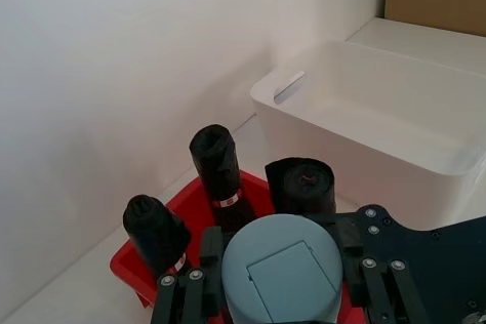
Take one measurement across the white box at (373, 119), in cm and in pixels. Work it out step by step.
Actual size ≈ 22.2 cm
Endpoints: (340, 195), (402, 55)
Size in the image = √((402 − 340)² + (195 − 55)²) = 153 px
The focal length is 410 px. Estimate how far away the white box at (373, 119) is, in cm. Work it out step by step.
Depth = focal length × actual size ÷ size in the image = 410 × 22.2 ÷ 153 = 59.5 cm
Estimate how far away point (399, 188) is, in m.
0.445
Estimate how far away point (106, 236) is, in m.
0.533
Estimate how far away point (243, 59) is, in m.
0.648
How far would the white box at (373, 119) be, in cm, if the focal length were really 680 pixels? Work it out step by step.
Depth = focal length × actual size ÷ size in the image = 680 × 22.2 ÷ 153 = 98.7 cm
